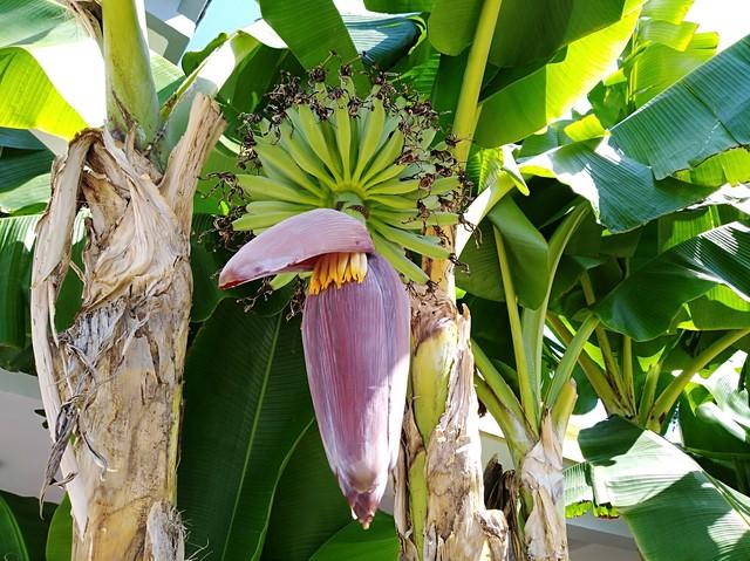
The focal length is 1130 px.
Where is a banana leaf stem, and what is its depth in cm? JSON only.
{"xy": [518, 341], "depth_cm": 188.0}
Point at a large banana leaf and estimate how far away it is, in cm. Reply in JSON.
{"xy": [614, 183], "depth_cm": 175.2}
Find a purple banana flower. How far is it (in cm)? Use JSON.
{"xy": [343, 342], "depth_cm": 99.8}
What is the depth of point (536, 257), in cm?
174.1
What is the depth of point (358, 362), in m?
0.989
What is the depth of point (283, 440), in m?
1.645
